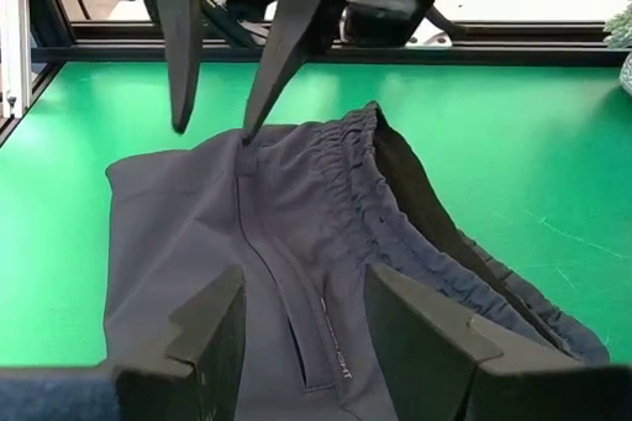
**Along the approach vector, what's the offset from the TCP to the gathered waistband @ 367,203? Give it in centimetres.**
12.7 cm.

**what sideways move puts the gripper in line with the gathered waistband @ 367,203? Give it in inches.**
Right: 1.9 in.

